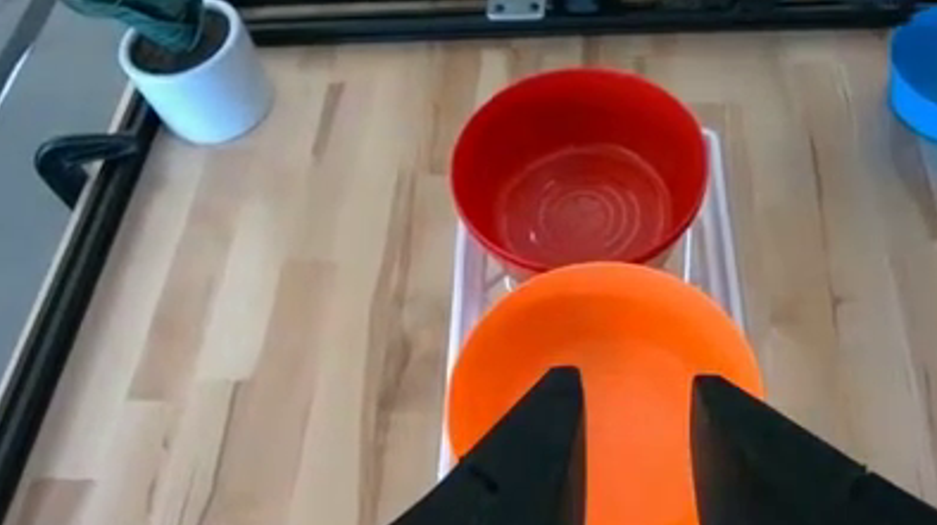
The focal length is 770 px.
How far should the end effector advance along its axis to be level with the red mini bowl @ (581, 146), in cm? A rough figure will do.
31 centimeters
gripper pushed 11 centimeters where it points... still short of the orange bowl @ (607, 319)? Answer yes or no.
yes
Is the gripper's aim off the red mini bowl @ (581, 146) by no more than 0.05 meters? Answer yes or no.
yes
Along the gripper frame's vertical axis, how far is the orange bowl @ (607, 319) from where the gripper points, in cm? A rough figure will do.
8 centimeters down
